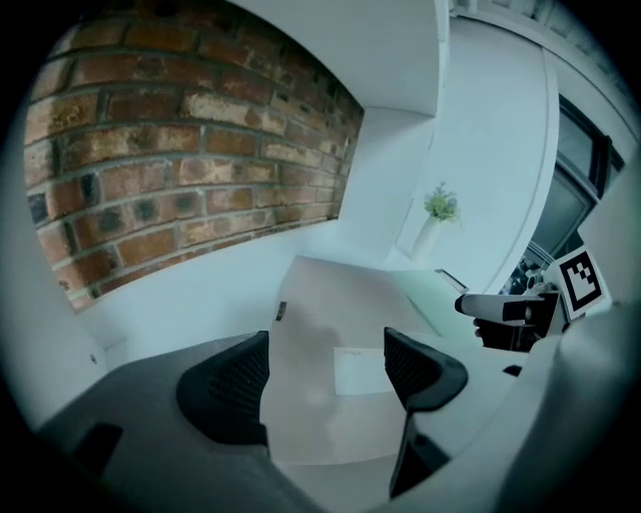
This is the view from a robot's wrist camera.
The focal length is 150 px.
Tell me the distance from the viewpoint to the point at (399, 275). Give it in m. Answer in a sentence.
The photo places the point at (399, 275) at a depth of 0.399 metres.

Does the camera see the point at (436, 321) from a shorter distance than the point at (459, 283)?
Yes.

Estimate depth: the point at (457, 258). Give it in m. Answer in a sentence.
The point at (457, 258) lies at roughly 0.589 metres from the camera.

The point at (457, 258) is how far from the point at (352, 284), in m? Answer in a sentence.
The straight-line distance between the point at (352, 284) and the point at (457, 258) is 0.703 metres.

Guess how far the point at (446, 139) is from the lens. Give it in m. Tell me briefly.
The depth at the point at (446, 139) is 0.466 metres.

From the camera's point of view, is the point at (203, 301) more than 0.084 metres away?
Yes.

